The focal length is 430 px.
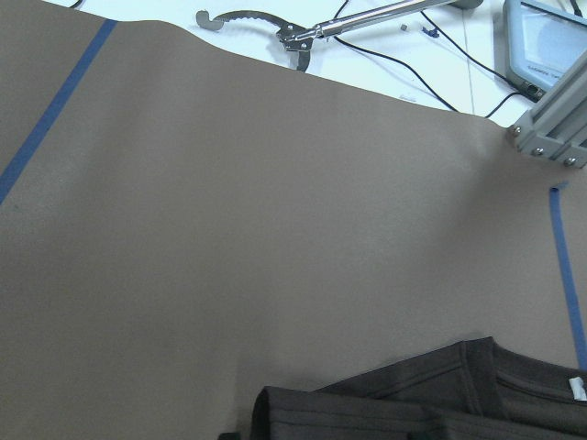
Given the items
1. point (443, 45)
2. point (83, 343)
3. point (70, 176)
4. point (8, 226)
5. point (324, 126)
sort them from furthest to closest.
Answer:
1. point (443, 45)
2. point (324, 126)
3. point (70, 176)
4. point (8, 226)
5. point (83, 343)

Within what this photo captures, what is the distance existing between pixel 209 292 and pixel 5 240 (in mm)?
123

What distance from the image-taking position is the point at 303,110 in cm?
35.7

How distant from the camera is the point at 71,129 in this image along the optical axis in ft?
0.981

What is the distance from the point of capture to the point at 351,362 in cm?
25.7

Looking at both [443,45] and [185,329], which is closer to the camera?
[185,329]

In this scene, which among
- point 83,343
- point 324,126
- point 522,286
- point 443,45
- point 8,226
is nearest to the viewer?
point 83,343

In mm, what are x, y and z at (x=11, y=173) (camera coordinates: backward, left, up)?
(-272, 181, 31)

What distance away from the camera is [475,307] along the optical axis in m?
0.295

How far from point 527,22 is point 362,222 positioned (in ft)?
1.884

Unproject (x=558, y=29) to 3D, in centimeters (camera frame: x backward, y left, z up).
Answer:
(-67.8, -42.2, 30.9)

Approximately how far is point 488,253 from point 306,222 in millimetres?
141

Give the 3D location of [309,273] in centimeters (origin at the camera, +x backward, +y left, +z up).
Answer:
(-28.1, -1.0, -3.4)

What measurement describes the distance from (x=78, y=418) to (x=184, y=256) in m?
0.103

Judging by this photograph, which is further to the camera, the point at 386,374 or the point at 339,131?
the point at 339,131

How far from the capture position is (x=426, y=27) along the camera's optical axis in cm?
64.9

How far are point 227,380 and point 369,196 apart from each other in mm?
168

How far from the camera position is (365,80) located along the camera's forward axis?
55.9cm

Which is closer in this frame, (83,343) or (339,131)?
(83,343)

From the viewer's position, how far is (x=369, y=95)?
1.260 feet

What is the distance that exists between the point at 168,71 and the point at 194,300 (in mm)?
197

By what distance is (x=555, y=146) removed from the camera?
0.366 meters

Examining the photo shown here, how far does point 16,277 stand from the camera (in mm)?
241
